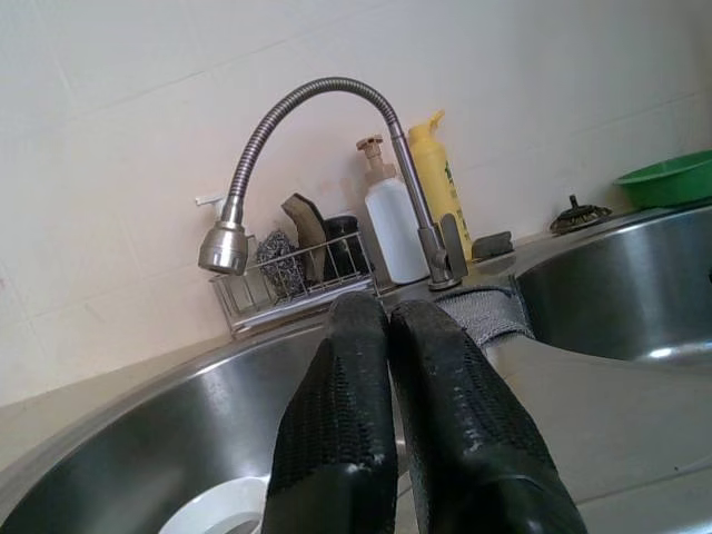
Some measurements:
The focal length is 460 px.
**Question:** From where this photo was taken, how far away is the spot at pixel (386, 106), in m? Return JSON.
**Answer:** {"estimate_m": 0.485}

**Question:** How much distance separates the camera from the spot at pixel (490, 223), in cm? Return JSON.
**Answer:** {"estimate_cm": 62.2}

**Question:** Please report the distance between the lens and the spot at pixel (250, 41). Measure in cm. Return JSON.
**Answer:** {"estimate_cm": 60.2}

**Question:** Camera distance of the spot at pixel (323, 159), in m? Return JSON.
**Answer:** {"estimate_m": 0.617}

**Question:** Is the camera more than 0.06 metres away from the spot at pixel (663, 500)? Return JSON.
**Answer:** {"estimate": true}

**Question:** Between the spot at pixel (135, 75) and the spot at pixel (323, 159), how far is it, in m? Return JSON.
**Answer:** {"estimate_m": 0.278}

